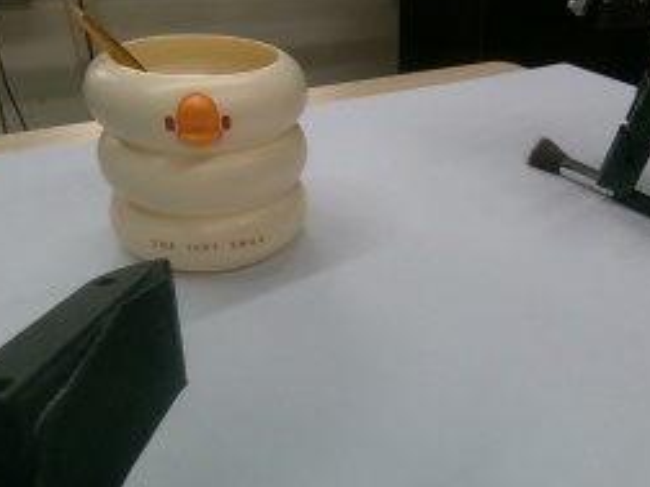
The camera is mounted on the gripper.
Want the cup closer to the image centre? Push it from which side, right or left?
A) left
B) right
A
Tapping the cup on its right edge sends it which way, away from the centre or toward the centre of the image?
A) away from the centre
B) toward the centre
A
